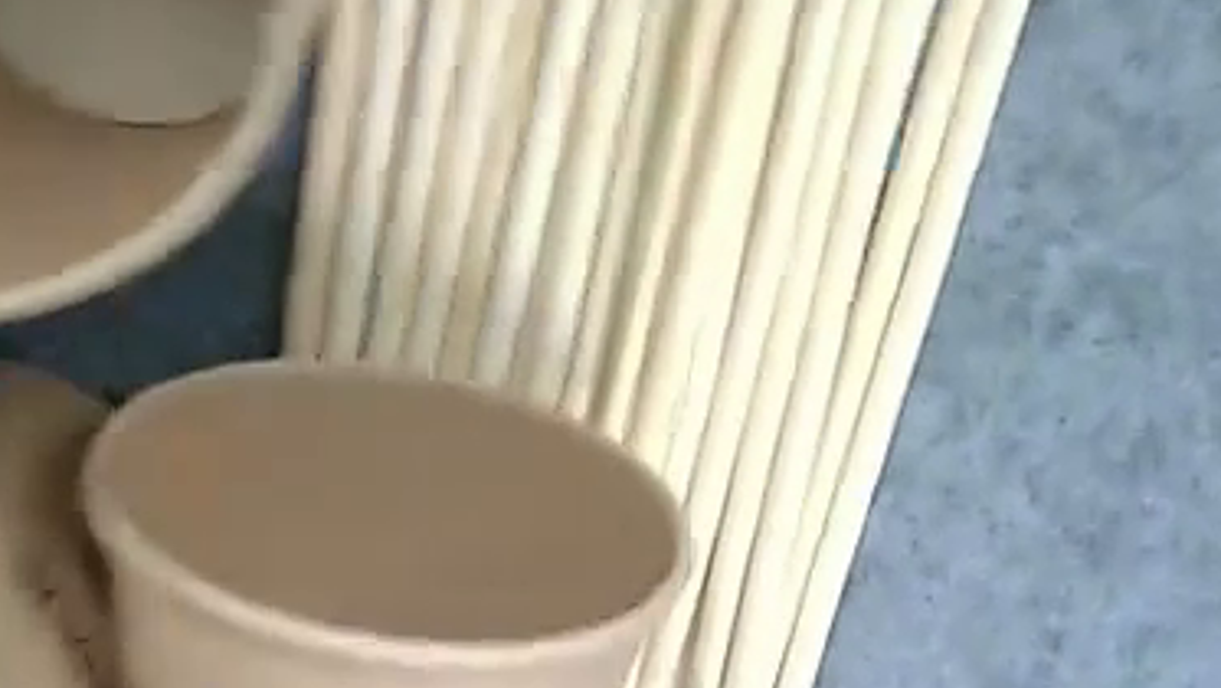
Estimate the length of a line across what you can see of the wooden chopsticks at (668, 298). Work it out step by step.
Physical size ≈ 9.3 cm
Opposite edges: (295, 255), (925, 328)
Size in the image = √((925 - 295)² + (328 - 255)²) = 634 px
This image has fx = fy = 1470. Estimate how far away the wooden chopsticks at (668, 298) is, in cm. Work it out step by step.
Distance = focal length · physical size / size in the image = 1470 · 9.3 / 634 = 21.6 cm
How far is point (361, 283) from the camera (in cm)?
21.2
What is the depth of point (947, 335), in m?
0.223
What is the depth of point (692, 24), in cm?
20.2
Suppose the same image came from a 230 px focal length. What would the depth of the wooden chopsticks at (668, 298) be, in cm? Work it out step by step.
Distance = focal length · physical size / size in the image = 230 · 9.3 / 634 = 3.4 cm
